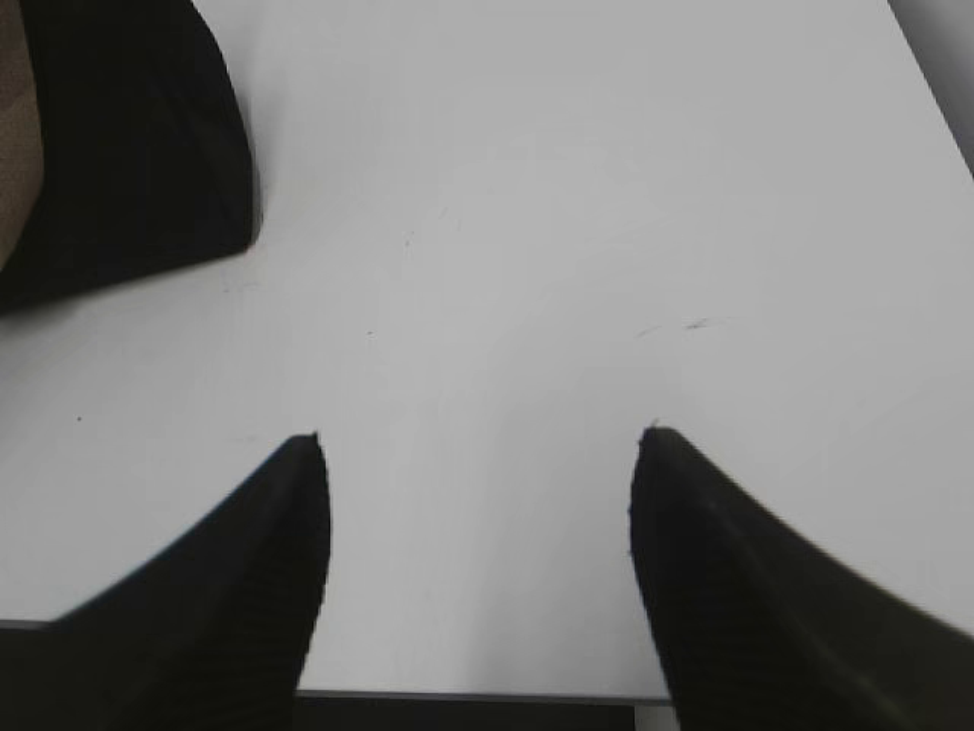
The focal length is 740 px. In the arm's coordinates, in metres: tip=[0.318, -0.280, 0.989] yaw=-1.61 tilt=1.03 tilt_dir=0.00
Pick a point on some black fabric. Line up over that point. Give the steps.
Black fabric: pixel (146, 194)
Where the gripper would land: (514, 706)
Offset right in the image ≈ -0.182 m
Offset up in the image ≈ 0.243 m
Image right, in the arm's axes = (cos(yaw), sin(yaw)) = (cos(-1.61), sin(-1.61)) = (-0.039, -0.999)
Image up, in the arm's axes = (-sin(yaw), cos(yaw)) = (0.999, -0.039)
Move = offset right * image right + offset up * image up = -0.182 * (-0.039, -0.999) + 0.243 * (0.999, -0.039) = (0.250, 0.172) m
Target = tip + move = (0.318, -0.280) + (0.250, 0.172) = (0.568, -0.108) m
Distance to move = sqrt(0.250^2 + 0.172^2) = 0.303 m
Already lined up (within 0.02 m)? 0.303 >= 0.02, so no
